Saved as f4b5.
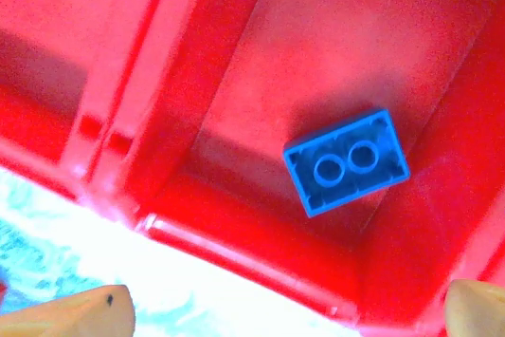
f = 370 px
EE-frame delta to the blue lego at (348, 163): Right by 2.7 cm, up by 0.0 cm, forward by 8.0 cm
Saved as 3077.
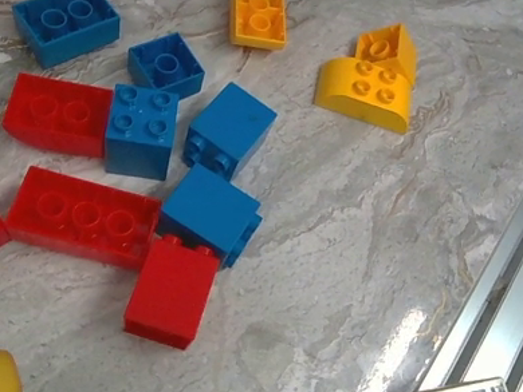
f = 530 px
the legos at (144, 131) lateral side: Left
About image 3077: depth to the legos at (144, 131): 25.3 cm
